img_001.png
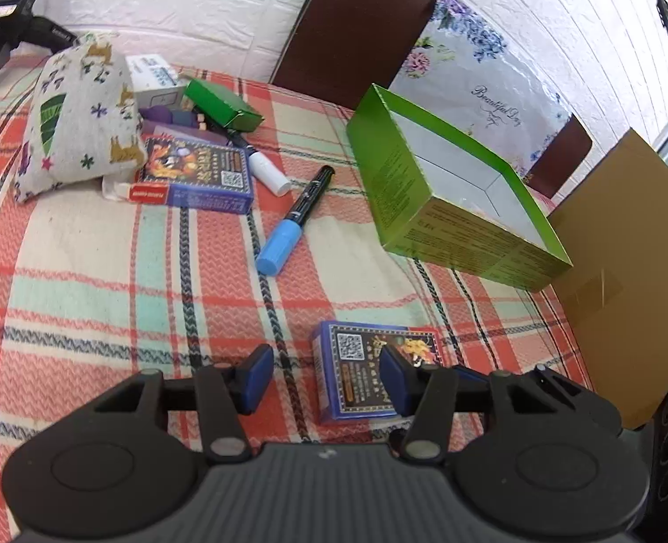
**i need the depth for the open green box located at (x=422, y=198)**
9.3 inches

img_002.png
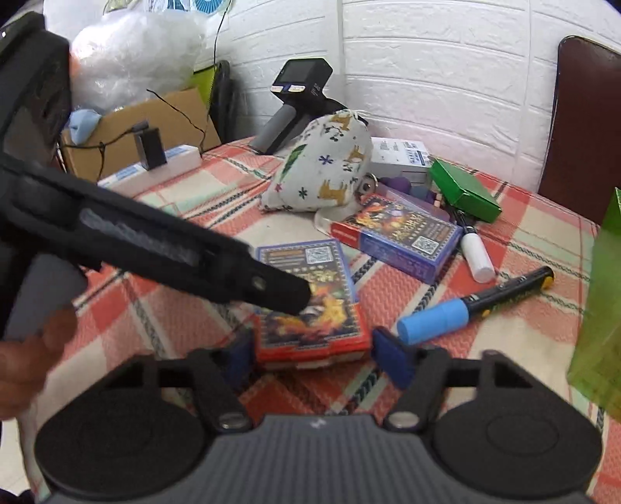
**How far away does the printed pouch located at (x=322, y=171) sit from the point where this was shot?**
8.8 inches

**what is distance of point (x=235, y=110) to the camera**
24.0 inches

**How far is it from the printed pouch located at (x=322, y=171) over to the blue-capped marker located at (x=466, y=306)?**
5.9 inches

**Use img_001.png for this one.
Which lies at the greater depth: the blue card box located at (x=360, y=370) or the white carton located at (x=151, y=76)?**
The white carton

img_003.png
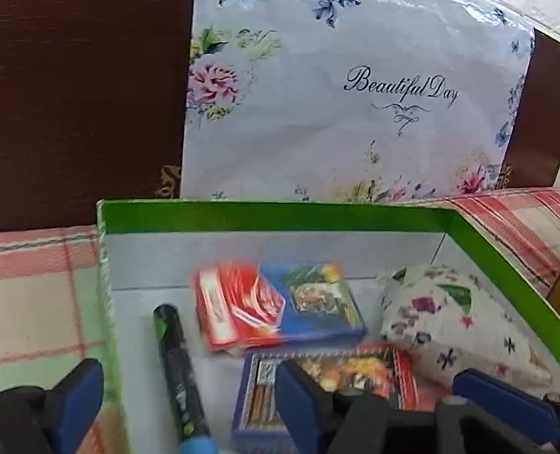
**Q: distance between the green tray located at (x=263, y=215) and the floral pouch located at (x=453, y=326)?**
5.4 inches

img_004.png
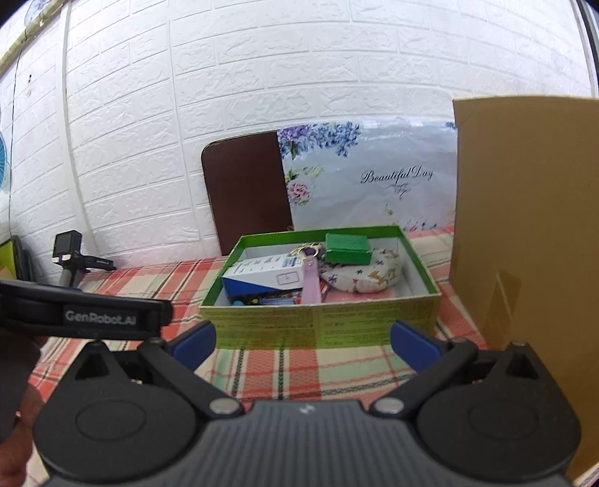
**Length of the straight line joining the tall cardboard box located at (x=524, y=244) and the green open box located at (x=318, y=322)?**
8.9 inches

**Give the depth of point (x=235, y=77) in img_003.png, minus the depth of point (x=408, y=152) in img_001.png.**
4.4 inches

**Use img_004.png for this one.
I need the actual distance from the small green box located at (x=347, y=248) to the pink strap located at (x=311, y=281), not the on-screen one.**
2.5 inches

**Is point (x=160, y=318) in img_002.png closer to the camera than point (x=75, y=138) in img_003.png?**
Yes

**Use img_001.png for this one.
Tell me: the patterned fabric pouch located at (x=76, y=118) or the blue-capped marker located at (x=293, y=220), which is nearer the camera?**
The patterned fabric pouch

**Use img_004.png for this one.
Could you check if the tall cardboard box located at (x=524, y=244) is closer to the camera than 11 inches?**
Yes

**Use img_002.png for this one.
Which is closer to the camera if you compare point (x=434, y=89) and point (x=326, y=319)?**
Point (x=326, y=319)

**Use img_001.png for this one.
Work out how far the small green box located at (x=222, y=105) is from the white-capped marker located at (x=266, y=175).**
3.0 inches

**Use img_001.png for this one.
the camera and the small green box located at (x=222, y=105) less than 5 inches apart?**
No

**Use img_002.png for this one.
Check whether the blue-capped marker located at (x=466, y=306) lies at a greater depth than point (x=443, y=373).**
Yes

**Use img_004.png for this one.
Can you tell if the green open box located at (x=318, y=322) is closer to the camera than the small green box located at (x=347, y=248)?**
Yes

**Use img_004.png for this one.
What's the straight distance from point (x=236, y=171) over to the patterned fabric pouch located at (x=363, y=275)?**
14.0 inches

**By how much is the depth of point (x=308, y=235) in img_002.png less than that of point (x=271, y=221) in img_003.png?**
3.0 inches

